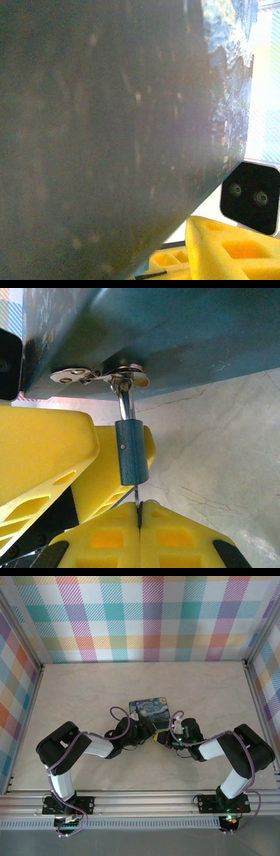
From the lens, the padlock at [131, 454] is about 85 mm away.
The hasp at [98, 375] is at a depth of 94 mm.
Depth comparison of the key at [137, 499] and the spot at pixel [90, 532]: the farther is the key at [137, 499].
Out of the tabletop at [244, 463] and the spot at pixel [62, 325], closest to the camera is the spot at pixel [62, 325].
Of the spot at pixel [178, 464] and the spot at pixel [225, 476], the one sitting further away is the spot at pixel [178, 464].
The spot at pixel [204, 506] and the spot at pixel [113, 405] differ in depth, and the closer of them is the spot at pixel [204, 506].
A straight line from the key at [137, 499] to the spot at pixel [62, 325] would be 67 mm long.
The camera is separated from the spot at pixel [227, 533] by 100 mm.
